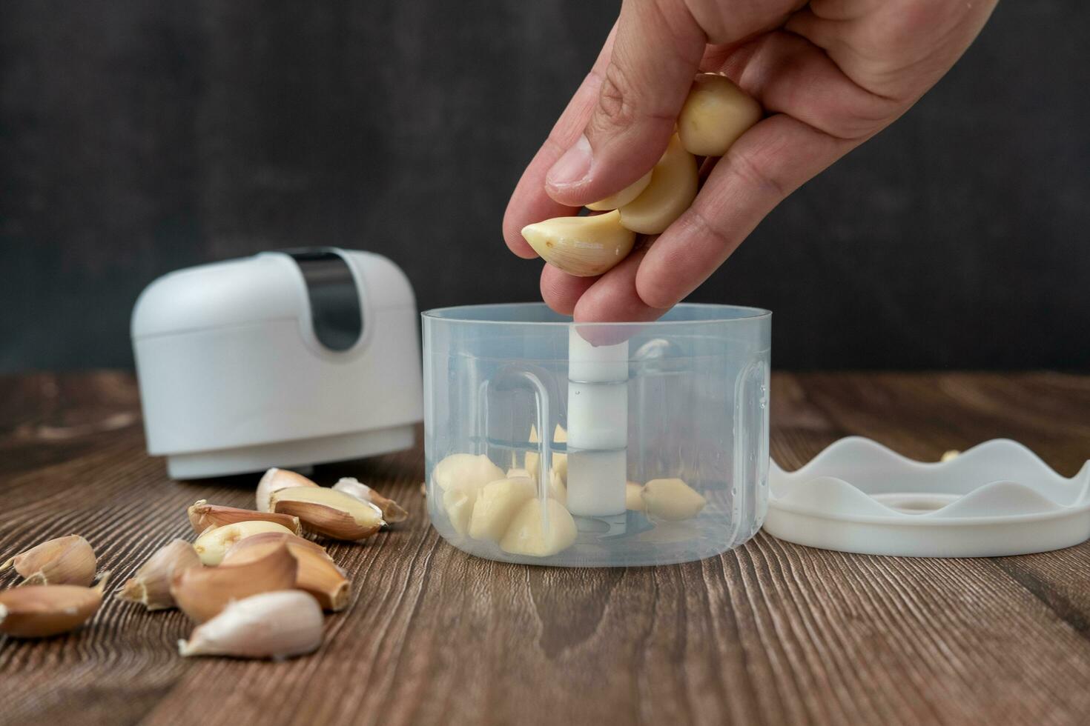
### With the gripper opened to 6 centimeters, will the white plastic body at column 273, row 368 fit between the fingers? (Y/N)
N

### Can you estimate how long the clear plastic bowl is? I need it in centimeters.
About 7.7 centimeters.

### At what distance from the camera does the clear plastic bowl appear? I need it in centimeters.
36.2 centimeters.

